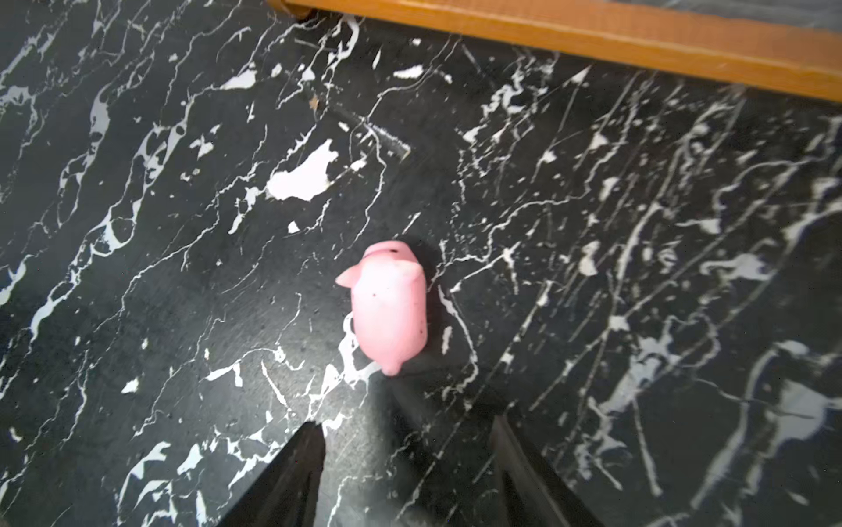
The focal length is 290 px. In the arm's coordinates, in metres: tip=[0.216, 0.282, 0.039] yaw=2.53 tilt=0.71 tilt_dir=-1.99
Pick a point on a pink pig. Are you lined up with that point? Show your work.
Pink pig: at (384, 280)
Spot straight below the gripper: (421, 414)
Offset right in the image ≈ -0.008 m
Offset up in the image ≈ 0.047 m
Image right, in the arm's axes = (cos(yaw), sin(yaw)) = (cos(2.53), sin(2.53)) = (-0.819, 0.574)
Image up, in the arm's axes = (-sin(yaw), cos(yaw)) = (-0.574, -0.819)
Move = offset right × image right + offset up × image up = -0.008 × (-0.819, 0.574) + 0.047 × (-0.574, -0.819) = (-0.020, -0.043) m
New position = tip + move = (0.216, 0.282) + (-0.020, -0.043) = (0.196, 0.239) m
Length of the move = √((-0.020)² + (-0.043)²) = 0.047 m
Lined up (within 0.02 m)? 0.047 ≥ 0.02, so no
